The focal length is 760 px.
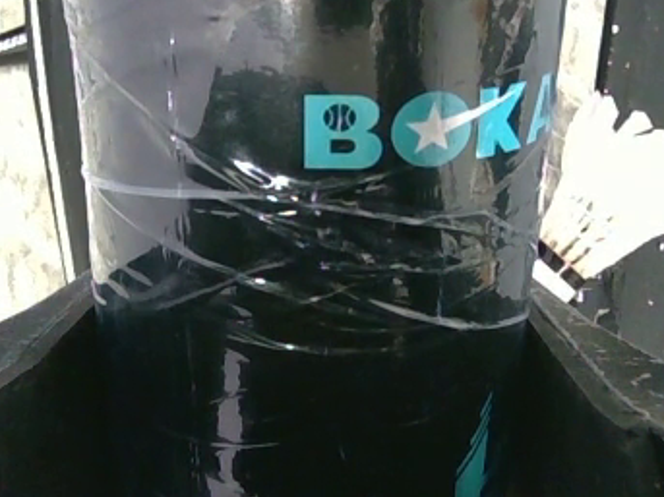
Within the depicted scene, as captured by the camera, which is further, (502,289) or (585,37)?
(585,37)

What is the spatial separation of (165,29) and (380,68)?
0.022 m

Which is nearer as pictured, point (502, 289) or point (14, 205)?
point (502, 289)

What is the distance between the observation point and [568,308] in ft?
0.379

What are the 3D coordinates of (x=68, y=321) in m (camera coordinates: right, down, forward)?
(-0.036, 0.010, 0.106)

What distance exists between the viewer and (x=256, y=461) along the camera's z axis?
9.0 centimetres

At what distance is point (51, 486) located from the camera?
9.7 centimetres

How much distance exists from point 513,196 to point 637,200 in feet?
0.674

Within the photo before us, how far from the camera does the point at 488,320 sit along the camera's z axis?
0.091 meters

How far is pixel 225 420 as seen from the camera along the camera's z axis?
0.294ft

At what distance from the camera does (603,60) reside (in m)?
0.328

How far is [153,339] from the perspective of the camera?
0.300 feet

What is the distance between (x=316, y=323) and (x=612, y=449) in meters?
0.033

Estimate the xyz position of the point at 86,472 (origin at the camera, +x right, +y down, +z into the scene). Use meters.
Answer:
(-0.034, 0.031, 0.110)

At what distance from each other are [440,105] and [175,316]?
3.8 centimetres

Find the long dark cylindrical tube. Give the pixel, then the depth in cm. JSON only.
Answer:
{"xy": [318, 161], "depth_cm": 7.5}

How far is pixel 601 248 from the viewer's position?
0.928 feet
